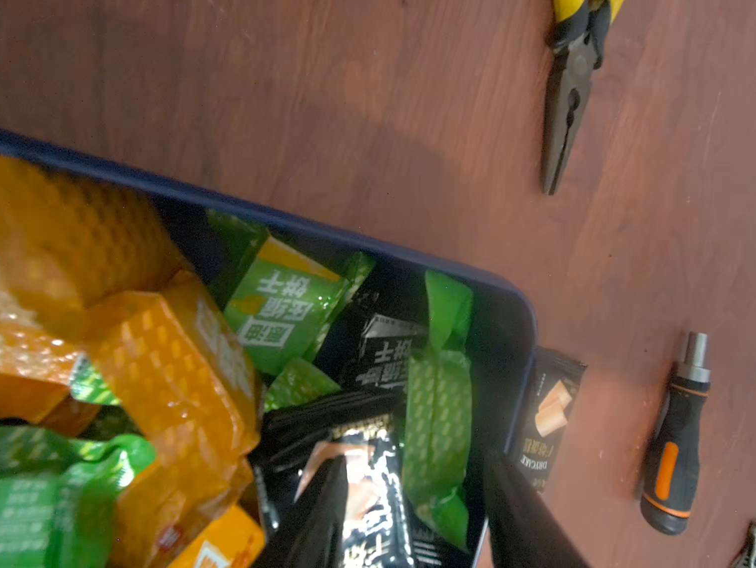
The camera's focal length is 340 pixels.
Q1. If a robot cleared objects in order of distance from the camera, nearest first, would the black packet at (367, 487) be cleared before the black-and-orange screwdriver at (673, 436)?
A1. yes

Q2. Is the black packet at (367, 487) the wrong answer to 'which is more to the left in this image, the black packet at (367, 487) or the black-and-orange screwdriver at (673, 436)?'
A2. no

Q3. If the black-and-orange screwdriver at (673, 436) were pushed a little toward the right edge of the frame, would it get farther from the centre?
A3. yes

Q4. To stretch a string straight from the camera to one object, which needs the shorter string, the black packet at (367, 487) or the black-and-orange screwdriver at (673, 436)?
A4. the black packet

